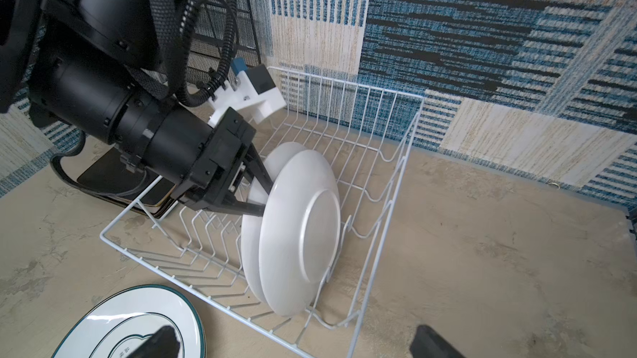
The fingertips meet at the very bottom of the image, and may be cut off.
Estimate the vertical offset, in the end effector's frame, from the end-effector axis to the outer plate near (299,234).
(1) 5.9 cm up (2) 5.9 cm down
2
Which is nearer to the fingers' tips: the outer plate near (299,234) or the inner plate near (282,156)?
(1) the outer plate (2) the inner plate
1
